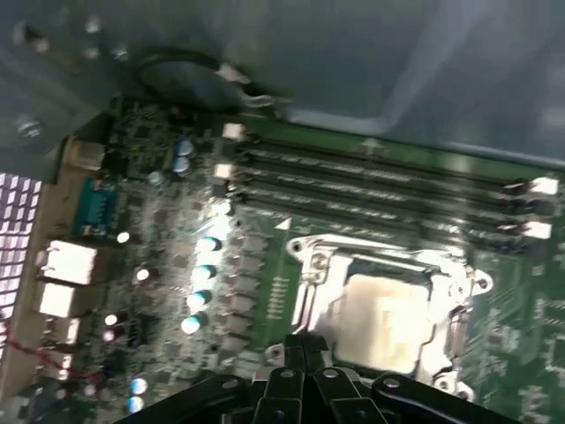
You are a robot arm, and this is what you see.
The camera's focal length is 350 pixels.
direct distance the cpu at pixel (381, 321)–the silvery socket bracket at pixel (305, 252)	2 in.
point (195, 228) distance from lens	7 in.
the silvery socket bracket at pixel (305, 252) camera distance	7 in.
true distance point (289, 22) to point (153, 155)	5 in.
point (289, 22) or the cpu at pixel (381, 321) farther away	The cpu at pixel (381, 321).
